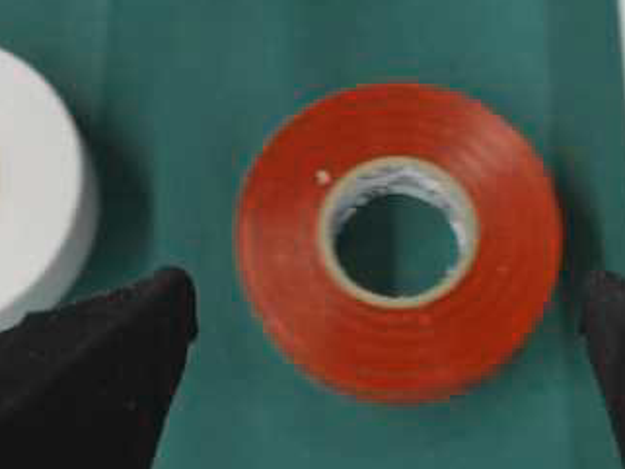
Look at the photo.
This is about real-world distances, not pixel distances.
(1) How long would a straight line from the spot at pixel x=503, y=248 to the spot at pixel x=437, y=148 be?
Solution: About 2.9 cm
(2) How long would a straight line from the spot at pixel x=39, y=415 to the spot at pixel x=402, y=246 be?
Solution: About 20.4 cm
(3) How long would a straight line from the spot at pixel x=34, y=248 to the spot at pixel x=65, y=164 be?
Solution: About 2.1 cm
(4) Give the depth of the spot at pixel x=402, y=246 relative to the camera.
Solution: About 30.7 cm
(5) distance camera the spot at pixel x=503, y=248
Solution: About 28.7 cm
